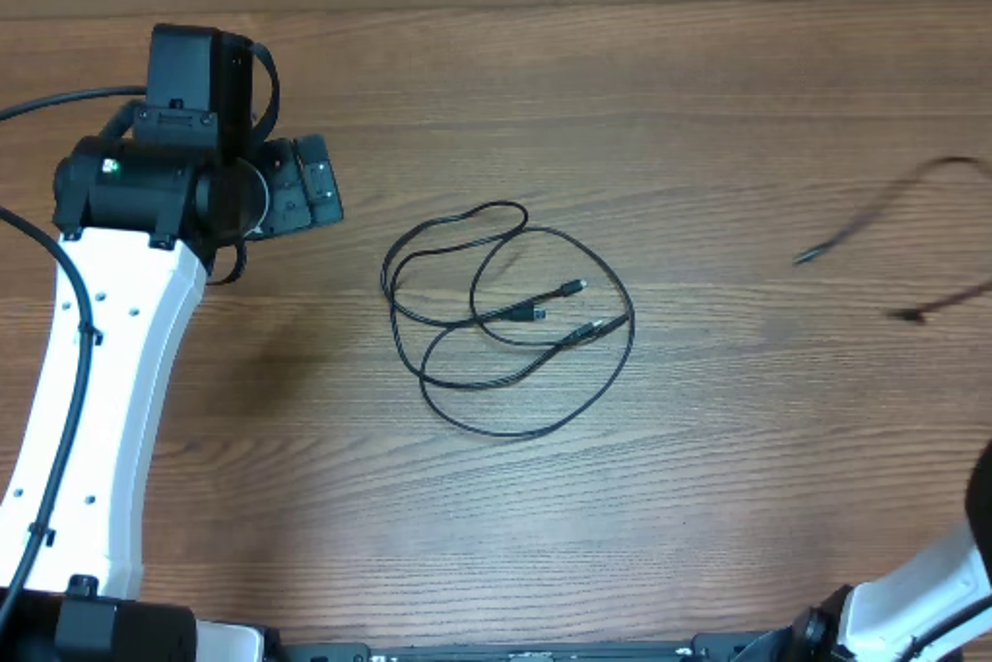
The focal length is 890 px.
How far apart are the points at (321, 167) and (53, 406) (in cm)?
29.7
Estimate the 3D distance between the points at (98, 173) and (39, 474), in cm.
15.7
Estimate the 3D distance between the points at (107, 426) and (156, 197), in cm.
12.0
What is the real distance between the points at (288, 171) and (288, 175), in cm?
0.3
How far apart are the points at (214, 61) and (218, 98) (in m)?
0.022
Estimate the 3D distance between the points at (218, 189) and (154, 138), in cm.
6.7
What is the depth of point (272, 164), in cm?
64.2
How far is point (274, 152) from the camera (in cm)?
64.1
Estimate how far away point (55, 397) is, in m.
0.425
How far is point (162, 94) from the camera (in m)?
0.516
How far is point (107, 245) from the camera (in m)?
0.450
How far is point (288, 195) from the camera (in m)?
0.645
